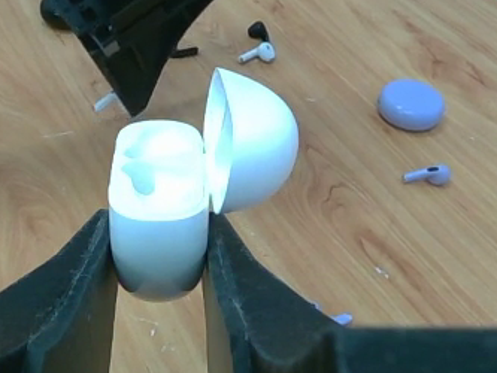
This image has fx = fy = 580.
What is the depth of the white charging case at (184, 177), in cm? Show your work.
Actual size ≈ 4.8 cm
Opposite edges: (114, 259), (264, 85)
Apparent size = √((264 − 114)² + (259 − 85)²) = 230 px
Depth = focal length × actual size ÷ apparent size = 580 × 4.8 ÷ 230 = 12.1 cm
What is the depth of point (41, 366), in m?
0.065
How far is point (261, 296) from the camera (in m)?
0.091
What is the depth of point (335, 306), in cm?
33.0
